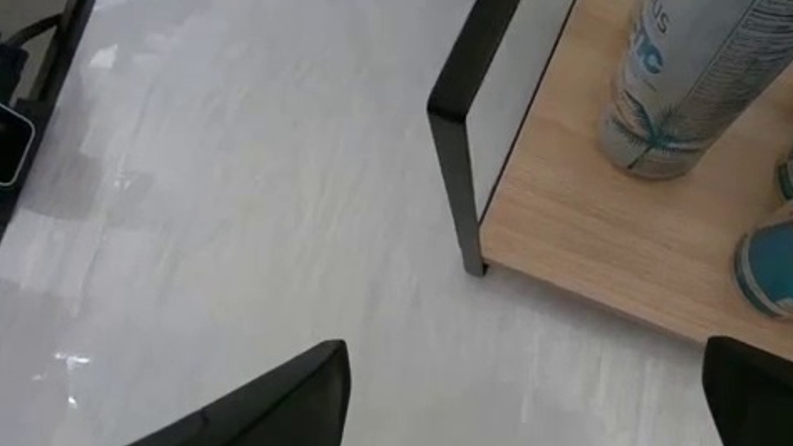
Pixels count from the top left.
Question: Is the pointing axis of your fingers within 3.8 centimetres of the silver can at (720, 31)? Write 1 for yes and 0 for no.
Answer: 0

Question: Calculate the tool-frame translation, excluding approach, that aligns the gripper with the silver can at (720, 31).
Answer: right by 6 centimetres, up by 7 centimetres

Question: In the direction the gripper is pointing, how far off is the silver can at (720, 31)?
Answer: approximately 9 centimetres

